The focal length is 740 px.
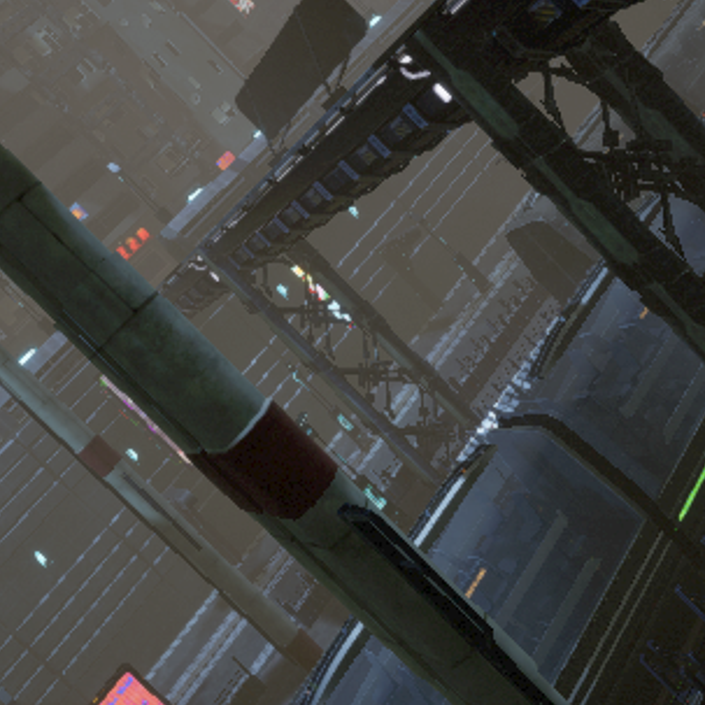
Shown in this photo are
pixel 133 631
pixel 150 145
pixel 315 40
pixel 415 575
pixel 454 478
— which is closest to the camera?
pixel 415 575

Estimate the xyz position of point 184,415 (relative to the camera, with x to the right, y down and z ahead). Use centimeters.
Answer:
(-194, 70, 825)

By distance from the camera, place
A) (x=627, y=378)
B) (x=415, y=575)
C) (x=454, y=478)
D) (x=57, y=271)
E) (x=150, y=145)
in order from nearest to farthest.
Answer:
1. (x=57, y=271)
2. (x=415, y=575)
3. (x=454, y=478)
4. (x=627, y=378)
5. (x=150, y=145)

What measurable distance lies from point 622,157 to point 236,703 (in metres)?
20.9

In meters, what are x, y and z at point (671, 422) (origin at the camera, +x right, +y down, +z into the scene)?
(6.41, 1.38, 17.05)

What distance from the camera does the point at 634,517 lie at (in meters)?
16.2

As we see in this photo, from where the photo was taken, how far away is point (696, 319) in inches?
547

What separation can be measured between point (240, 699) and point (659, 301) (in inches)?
750

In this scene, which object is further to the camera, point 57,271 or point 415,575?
point 415,575

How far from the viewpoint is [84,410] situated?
3402 cm

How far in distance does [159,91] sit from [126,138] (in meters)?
5.05

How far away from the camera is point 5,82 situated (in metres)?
43.3

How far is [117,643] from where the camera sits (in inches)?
1324

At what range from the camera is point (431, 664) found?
9.68m

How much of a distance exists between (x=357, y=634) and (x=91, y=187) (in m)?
38.5

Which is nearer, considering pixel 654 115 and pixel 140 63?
pixel 654 115

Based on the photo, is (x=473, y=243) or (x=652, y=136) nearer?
(x=652, y=136)

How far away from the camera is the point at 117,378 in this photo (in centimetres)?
911

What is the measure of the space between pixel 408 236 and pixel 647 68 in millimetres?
26116

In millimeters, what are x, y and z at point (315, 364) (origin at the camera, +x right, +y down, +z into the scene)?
(-1470, 338, 25464)

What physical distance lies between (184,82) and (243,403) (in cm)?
4972

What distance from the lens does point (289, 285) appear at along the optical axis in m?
40.1

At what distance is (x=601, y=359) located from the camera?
2826cm
